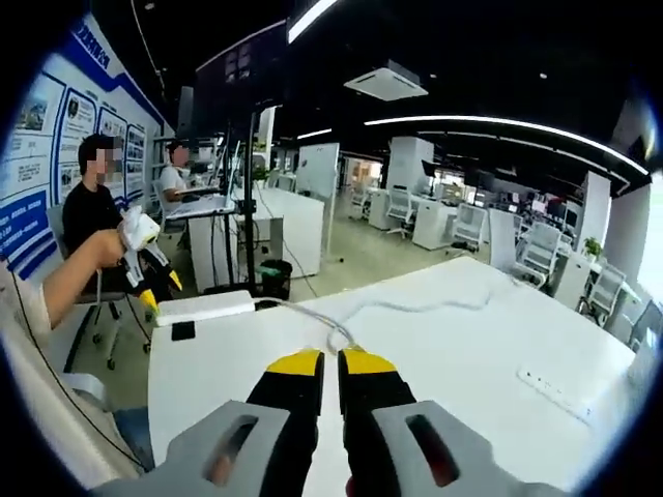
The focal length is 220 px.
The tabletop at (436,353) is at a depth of 0.343 m.
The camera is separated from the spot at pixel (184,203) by 0.835 m.
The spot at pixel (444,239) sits 3.394 m from the camera.
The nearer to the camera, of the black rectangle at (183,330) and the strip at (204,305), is the black rectangle.
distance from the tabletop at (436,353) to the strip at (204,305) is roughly 0.470 m
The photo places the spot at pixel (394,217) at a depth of 3.887 m.
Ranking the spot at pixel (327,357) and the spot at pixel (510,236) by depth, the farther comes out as the spot at pixel (510,236).
